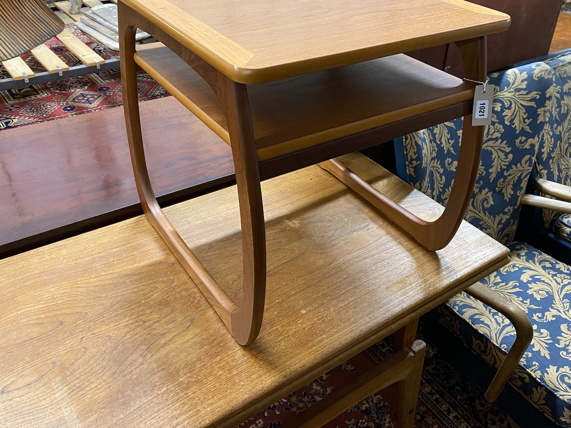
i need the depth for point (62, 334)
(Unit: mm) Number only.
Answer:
1070
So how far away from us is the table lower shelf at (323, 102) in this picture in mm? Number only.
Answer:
1055
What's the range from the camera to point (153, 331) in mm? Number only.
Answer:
1087
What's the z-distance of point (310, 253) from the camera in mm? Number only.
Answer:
1254
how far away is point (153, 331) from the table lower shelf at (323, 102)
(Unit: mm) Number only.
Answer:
458
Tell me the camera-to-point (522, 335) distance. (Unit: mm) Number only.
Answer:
1386
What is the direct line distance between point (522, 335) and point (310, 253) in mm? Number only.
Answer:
492
